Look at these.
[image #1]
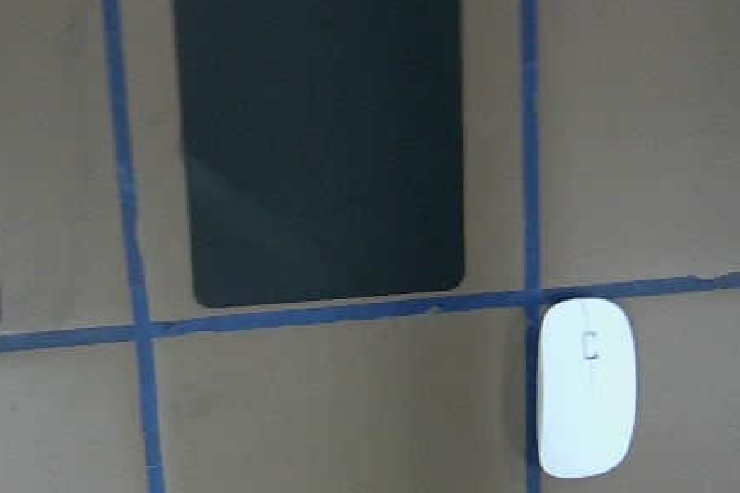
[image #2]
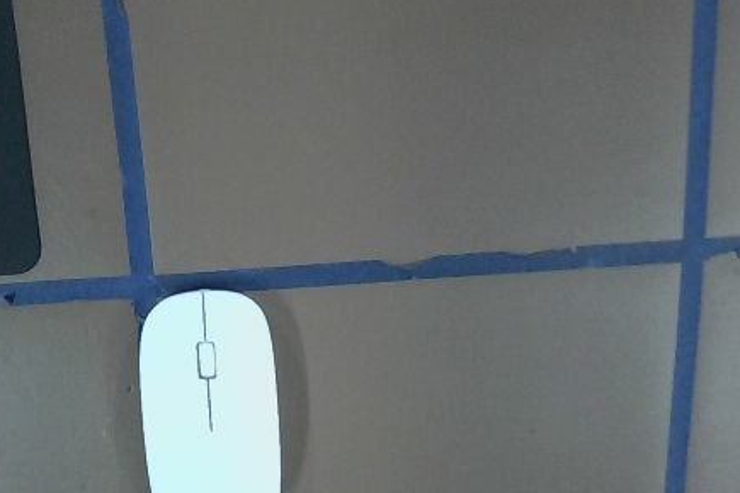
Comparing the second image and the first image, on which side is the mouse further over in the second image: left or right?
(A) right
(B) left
B
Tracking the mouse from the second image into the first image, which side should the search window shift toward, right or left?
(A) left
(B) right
B
